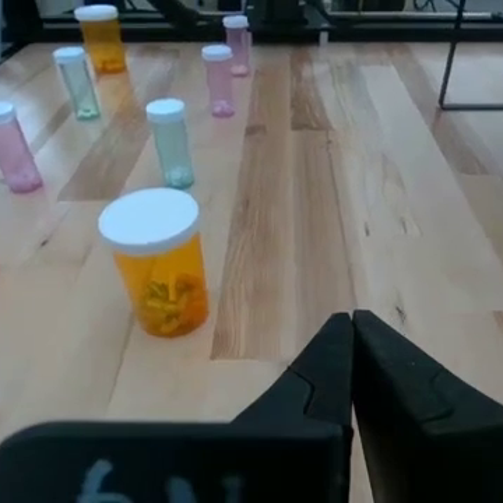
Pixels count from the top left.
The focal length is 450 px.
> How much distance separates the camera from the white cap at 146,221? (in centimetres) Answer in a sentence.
It's roughly 20.5 cm from the lens.
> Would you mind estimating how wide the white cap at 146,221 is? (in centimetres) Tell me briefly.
Something like 4.4 cm.
